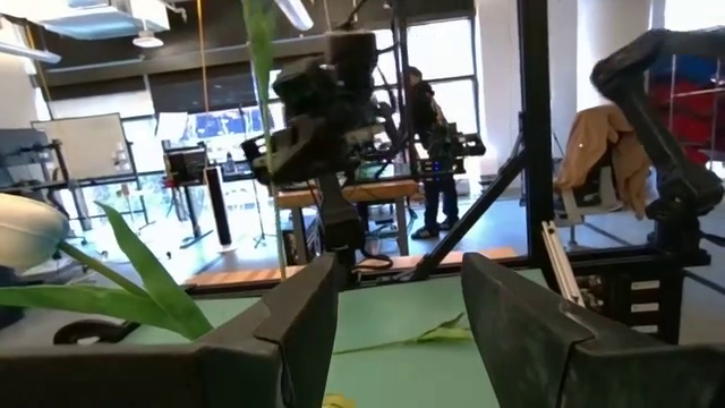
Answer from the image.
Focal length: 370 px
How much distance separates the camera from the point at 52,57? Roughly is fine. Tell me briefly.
3.8 meters from the camera.
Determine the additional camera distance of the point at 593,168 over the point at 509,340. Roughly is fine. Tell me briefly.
by 2.1 meters
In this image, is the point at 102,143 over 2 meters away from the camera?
yes
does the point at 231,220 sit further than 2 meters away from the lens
yes
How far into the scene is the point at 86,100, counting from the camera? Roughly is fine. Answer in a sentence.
Its depth is about 4.0 meters.
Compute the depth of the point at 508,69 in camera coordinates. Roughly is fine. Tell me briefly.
Around 3.8 meters.
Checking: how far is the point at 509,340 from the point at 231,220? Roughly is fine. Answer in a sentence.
That's roughly 4.1 meters.
